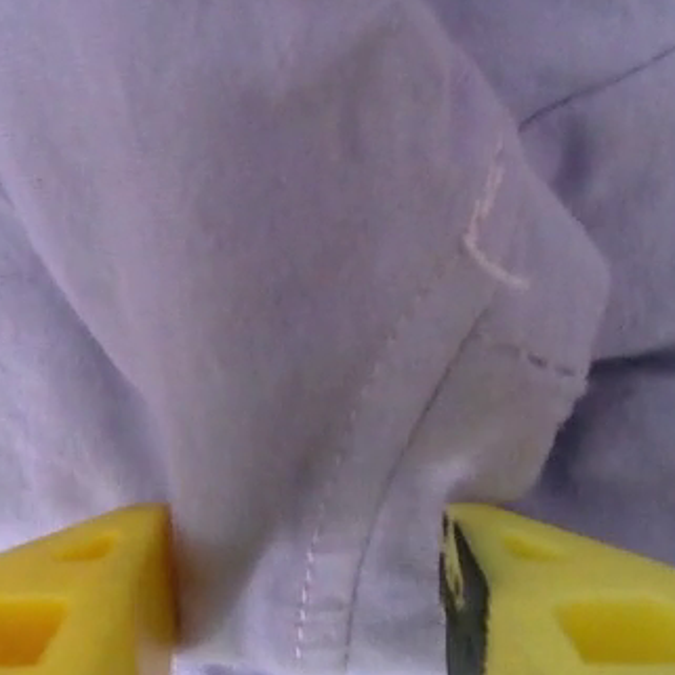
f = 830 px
**Question:** How far from the tips of my gripper is the purple cloth at pixel x=261, y=150?
1: 4.7 centimetres
2: 7.1 centimetres
**Answer:** 1

